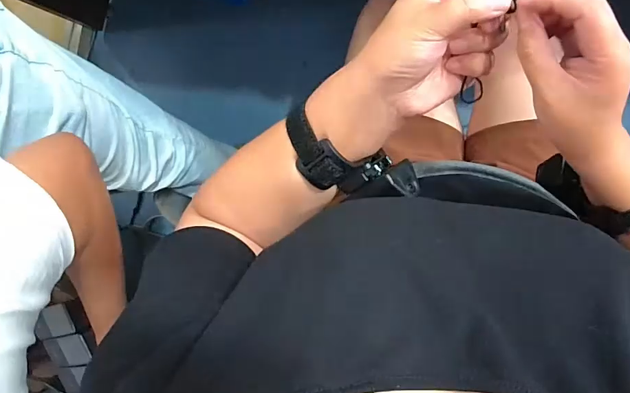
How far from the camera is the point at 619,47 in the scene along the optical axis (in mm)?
183

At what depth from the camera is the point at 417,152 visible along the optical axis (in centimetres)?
49.1

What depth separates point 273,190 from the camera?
0.323m

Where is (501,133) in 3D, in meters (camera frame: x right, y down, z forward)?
(0.209, -0.067, 0.442)

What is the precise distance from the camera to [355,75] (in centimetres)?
26.6

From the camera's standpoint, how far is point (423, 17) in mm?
223

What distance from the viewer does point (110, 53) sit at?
4.110 ft

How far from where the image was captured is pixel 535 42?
0.206 meters

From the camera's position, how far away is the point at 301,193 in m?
0.321

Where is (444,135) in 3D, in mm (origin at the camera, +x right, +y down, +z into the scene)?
(160, -75, 506)

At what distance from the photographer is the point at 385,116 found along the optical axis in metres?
0.274

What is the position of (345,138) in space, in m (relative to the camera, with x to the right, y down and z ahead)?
(0.021, -0.040, 0.289)
